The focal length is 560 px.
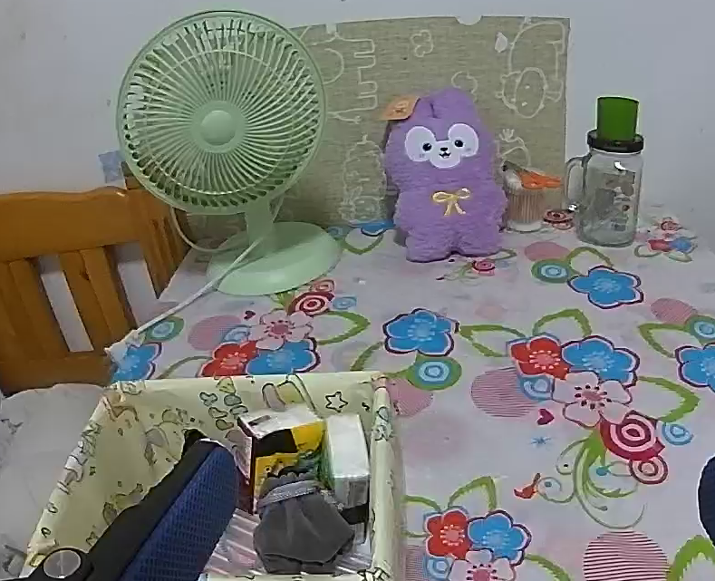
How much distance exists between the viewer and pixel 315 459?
33.1 cm

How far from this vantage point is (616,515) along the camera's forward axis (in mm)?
330

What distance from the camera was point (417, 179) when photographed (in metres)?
0.671

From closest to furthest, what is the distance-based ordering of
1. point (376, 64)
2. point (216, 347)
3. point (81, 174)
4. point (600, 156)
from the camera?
point (216, 347) → point (600, 156) → point (376, 64) → point (81, 174)

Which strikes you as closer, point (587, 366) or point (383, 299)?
point (587, 366)

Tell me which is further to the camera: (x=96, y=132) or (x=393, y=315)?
(x=96, y=132)

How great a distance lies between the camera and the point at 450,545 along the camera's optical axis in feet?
1.100

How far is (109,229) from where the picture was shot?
790mm

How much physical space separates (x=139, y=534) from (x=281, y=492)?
0.221 meters

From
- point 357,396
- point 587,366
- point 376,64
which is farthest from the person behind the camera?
point 376,64

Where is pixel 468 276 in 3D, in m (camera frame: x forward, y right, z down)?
(0.640, 0.129, -0.016)

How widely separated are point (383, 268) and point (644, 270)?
0.319m

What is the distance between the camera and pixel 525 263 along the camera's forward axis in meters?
0.654

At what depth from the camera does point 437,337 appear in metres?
0.542

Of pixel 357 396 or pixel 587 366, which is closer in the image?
pixel 357 396

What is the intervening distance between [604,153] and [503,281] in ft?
0.680

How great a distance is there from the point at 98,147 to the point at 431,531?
2.343ft

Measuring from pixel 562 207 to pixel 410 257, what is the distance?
0.270 meters

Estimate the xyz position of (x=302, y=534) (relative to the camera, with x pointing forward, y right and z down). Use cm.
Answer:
(27.6, -3.3, 12.8)

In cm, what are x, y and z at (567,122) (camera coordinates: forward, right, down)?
(73.3, 29.4, -24.3)

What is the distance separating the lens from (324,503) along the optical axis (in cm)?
29.3

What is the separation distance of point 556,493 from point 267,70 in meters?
0.451

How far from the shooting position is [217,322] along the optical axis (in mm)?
620
